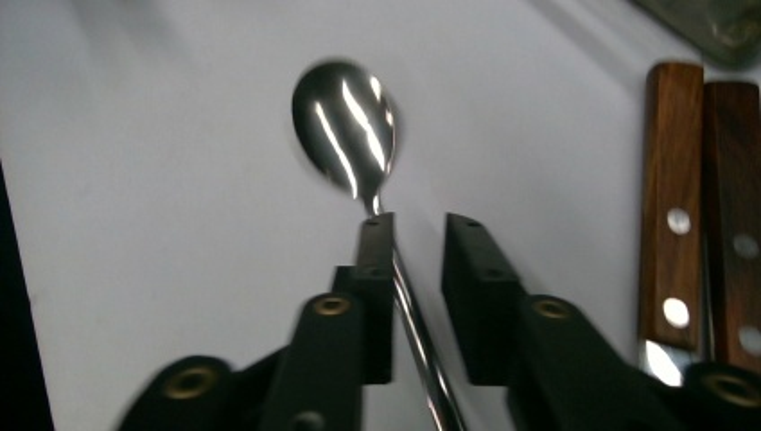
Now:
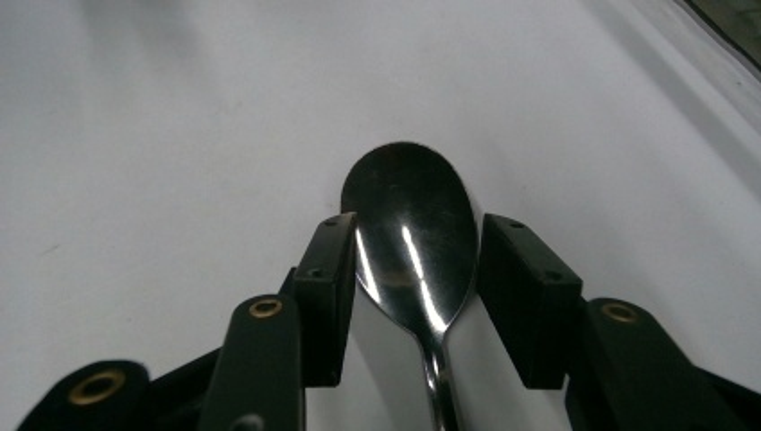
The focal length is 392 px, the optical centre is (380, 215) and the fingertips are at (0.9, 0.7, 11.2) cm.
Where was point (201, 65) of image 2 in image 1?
[176, 42]
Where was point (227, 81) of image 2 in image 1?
[198, 51]
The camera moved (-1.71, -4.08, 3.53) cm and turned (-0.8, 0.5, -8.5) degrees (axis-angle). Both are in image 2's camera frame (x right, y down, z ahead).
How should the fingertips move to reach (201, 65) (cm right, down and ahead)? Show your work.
Match in image 1: (176, 42)
Lens distortion: small
With the camera's turn undone = (176, 42) rotated by (0.8, -0.5, 8.5) degrees = (199, 6)
Shift in y = 6 - 65 = -59 px
Pixels from centre = 6 - 215 = -209 px
Depth = (focal length * move down - pixels from centre * move ahead) / shift = (392 * (-4.08) - (-209) * 3.53) / (-59) = (-1599.36 - (-737.77)) / (-59) = -861.59 / (-59) = 14.6 cm
Right of the camera = (x - centre x) * depth / focal length = (201 - 380) * 14.6 / 392 = -6.7 cm
Down from the camera = (y - centre y) * depth / focal length = (65 - 215) * 14.6 / 392 = -5.6 cm
Offset = (right, down, depth) - fingertips = (-6.7, -5.6, 14.6) - (0.9, 0.7, 11.2) = (-7.6, -6.3, 3.4) cm
Is that point where the fingertips would close? no
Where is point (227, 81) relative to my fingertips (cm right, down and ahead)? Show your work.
Match in image 1: (198, 51)
Lens distortion: small
With the camera's turn undone = (198, 51) rotated by (0.8, -0.5, 8.5) degrees = (220, 18)
Shift in y = 18 - 81 = -63 px
Pixels from centre = 18 - 215 = -197 px
Depth = (focal length * move down - pixels from centre * move ahead) / shift = (392 * (-4.08) - (-197) * 3.53) / (-63) = (-1599.36 - (-695.41)) / (-63) = -903.95 / (-63) = 14.3 cm
Right of the camera = (x - centre x) * depth / focal length = (227 - 380) * 14.3 / 392 = -5.6 cm
Down from the camera = (y - centre y) * depth / focal length = (81 - 215) * 14.3 / 392 = -4.9 cm
Offset = (right, down, depth) - fingertips = (-5.6, -4.9, 14.3) - (0.9, 0.7, 11.2) = (-6.5, -5.6, 3.1) cm
Is that point where the fingertips would close? no
